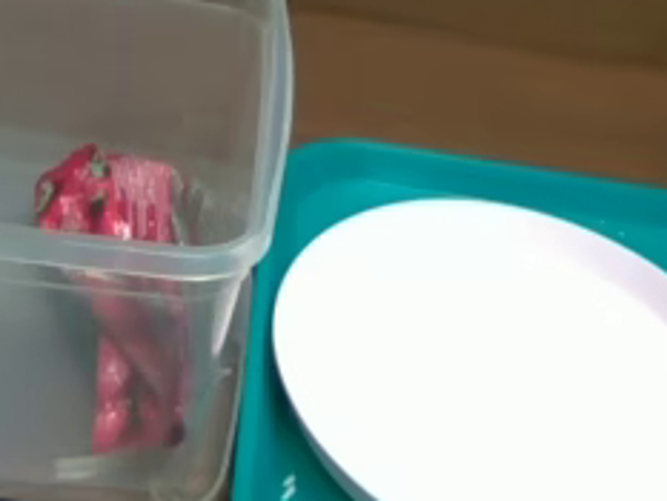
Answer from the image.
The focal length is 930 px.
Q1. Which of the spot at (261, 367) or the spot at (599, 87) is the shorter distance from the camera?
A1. spot at (261, 367)

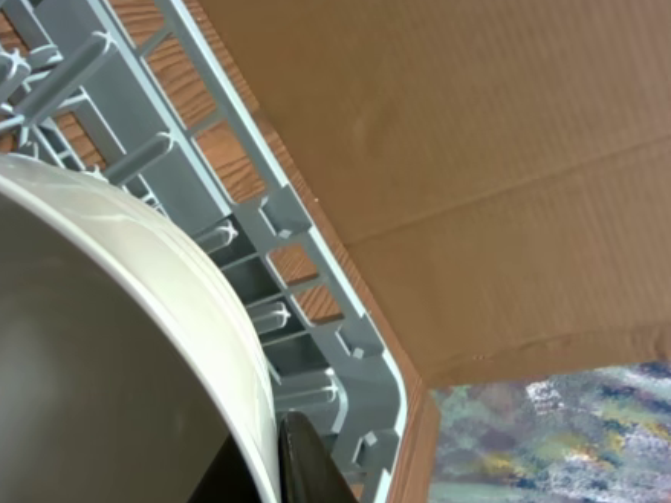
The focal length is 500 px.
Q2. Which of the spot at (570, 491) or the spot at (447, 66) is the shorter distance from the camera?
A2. spot at (447, 66)

